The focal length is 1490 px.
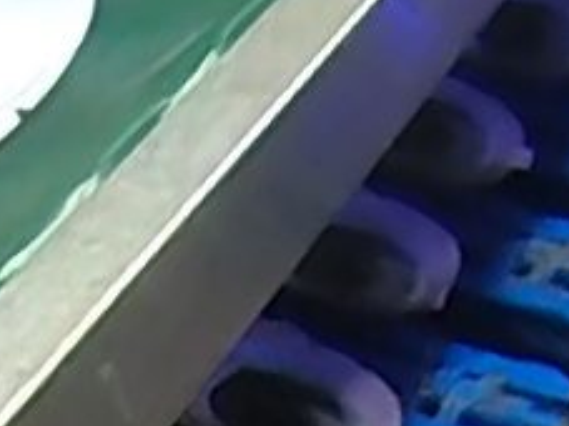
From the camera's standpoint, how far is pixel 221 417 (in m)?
0.921

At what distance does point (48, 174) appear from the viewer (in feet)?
1.875

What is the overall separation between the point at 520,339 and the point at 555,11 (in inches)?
11.17

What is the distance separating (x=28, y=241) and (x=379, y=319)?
1.571 feet

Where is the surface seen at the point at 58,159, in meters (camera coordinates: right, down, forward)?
(-0.085, -0.020, 0.580)

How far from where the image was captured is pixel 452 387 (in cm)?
96.8

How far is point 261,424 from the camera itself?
91.2cm

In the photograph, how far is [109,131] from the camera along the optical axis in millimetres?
585

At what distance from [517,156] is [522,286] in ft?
0.326

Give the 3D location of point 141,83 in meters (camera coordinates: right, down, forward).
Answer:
(-0.056, -0.051, 0.603)

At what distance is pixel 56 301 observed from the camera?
1.660 feet

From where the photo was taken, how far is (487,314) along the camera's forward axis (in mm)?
1036

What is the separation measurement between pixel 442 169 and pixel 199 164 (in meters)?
0.546

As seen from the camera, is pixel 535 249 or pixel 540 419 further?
pixel 535 249

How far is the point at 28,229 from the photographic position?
542 millimetres

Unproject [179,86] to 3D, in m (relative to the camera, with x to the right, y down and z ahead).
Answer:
(-0.040, -0.049, 0.588)

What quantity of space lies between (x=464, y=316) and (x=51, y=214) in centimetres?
54.2

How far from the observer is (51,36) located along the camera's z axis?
0.575m

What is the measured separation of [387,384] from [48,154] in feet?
1.411
